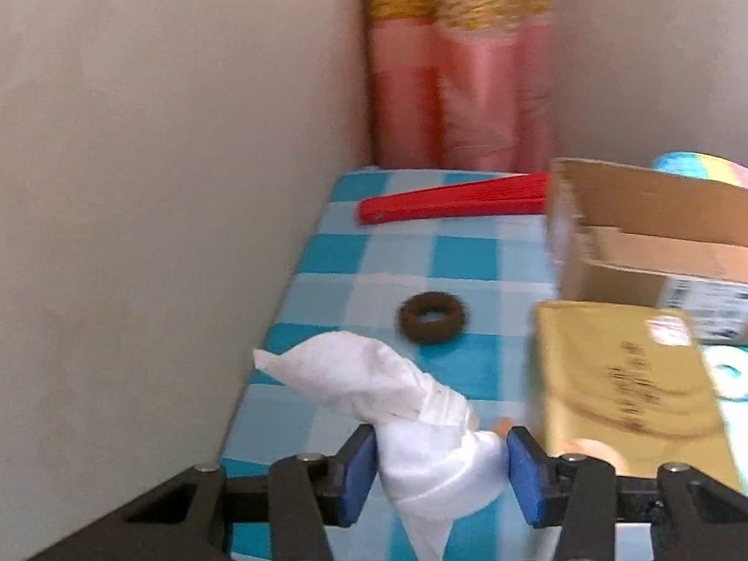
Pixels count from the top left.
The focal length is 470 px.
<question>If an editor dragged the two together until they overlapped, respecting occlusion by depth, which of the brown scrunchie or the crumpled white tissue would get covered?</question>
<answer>the brown scrunchie</answer>
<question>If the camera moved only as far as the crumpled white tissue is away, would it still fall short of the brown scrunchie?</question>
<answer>yes</answer>
